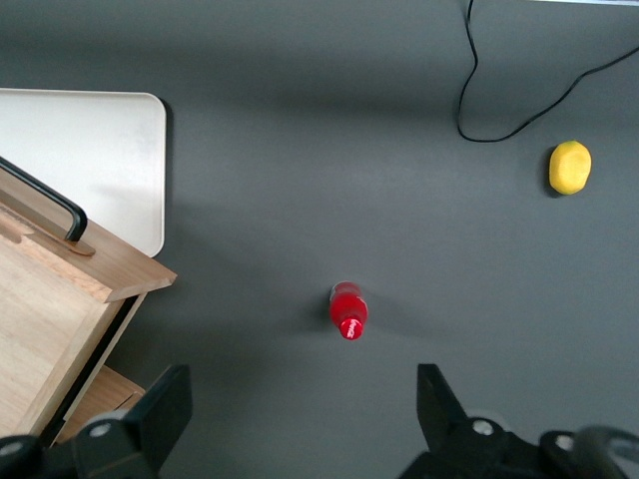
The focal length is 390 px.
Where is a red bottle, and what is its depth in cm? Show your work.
Position in the image: (346, 309)
Opposite edges: (329, 310), (366, 310)
Apparent size = 366 - 329 = 37 px
Real size ~ 5.0 cm
Depth = focal length * real size / apparent size = 390 * 5.0 / 37 = 52.7 cm
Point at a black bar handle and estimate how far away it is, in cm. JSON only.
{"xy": [78, 215], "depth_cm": 36.9}
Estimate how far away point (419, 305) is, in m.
0.636
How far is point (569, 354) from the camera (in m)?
0.639
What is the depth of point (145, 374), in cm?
64.6
